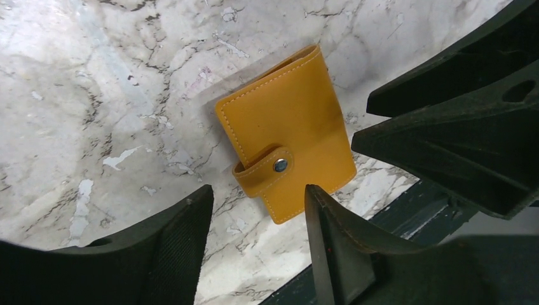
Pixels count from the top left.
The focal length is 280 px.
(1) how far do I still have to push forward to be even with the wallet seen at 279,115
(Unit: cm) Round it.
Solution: approx. 4 cm
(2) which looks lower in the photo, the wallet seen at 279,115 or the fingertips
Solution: the fingertips
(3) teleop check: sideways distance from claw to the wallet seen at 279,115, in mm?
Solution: right: 12 mm
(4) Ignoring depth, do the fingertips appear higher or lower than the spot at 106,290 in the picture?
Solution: higher
